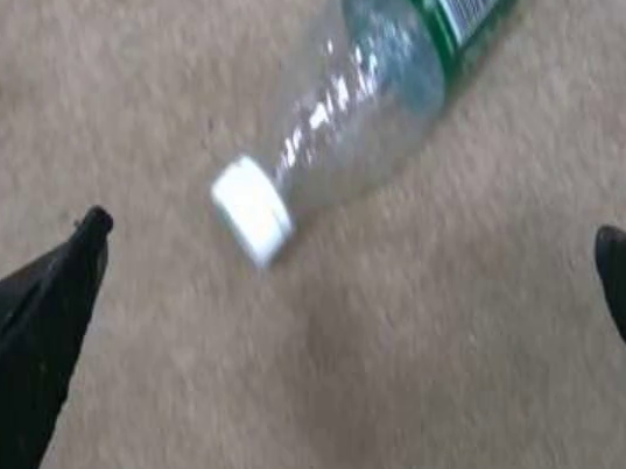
The cap @ 251,211 is approximately 2 cm in width.
